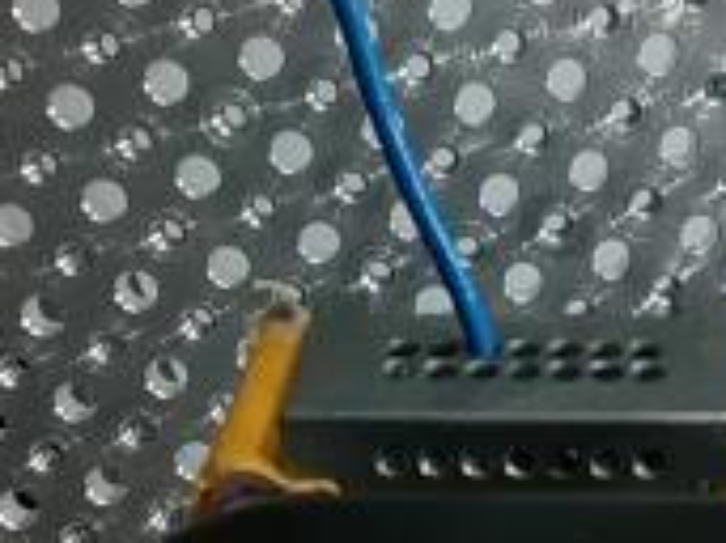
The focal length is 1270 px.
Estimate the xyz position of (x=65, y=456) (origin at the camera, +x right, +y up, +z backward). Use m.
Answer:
(-0.063, -0.040, -0.284)

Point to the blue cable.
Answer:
(363, 40)

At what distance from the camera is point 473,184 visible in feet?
0.875

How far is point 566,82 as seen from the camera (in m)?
0.261

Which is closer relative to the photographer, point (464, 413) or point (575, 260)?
point (464, 413)

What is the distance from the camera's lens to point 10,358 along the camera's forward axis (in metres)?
0.281

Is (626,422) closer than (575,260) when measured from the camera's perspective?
Yes

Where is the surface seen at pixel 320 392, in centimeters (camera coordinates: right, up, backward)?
(-0.4, -1.1, -12.0)

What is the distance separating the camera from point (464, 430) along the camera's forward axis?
0.116 metres

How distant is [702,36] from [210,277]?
0.377 ft

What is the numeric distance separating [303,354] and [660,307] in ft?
0.530

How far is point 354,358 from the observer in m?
0.124

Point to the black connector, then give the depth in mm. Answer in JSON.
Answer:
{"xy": [515, 443], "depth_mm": 116}

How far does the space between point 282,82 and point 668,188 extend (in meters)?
0.084

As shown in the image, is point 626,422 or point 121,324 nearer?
point 626,422

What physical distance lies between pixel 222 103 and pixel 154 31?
0.019m

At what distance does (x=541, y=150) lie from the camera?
265mm

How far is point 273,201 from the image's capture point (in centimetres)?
27.0

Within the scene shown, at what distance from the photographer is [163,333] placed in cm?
27.7
